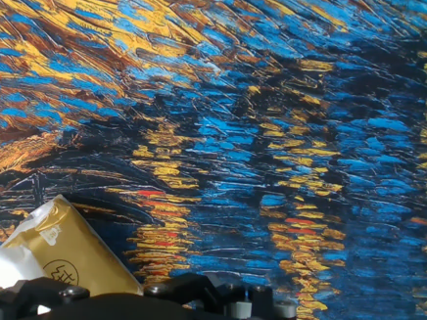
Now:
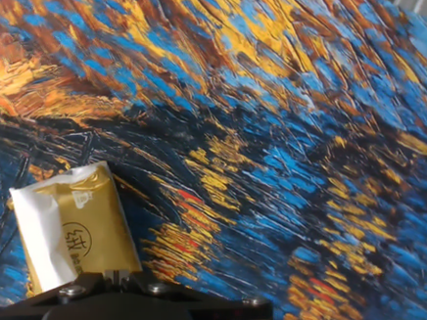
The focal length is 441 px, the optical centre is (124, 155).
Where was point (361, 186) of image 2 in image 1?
[290, 119]
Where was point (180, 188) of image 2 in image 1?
[139, 189]
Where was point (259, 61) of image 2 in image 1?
[156, 49]
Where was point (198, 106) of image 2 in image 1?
[122, 109]
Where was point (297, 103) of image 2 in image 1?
[204, 72]
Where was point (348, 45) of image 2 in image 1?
[223, 6]
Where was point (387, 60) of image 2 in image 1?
[260, 5]
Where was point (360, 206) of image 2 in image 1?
[298, 137]
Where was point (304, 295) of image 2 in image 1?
[287, 237]
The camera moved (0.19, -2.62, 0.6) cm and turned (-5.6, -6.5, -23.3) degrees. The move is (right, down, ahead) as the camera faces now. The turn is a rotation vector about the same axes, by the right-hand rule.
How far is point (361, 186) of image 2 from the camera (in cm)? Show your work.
In image 1: (290, 119)
Lens distortion: small
Without the rotation = (290, 119) rotated by (5.6, 6.5, 23.3) degrees = (359, 157)
Shift in y = 157 - 186 = -29 px
Pixels from centre = 157 - 155 = 2 px
Depth = (focal length * move down - pixels from centre * move ahead) / shift = (441 * (-2.62) - 2 * 0.6) / (-29) = (-1155.42 - 1.2) / (-29) = -1156.62 / (-29) = 39.9 cm
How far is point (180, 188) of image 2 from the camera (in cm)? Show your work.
In image 1: (139, 189)
Lens distortion: small
Without the rotation = (139, 189) rotated by (5.6, 6.5, 23.3) degrees = (182, 160)
Shift in y = 160 - 188 = -28 px
Pixels from centre = 160 - 155 = 5 px
Depth = (focal length * move down - pixels from centre * move ahead) / shift = (441 * (-2.62) - 5 * 0.6) / (-28) = (-1155.42 - 3) / (-28) = -1158.42 / (-28) = 41.4 cm
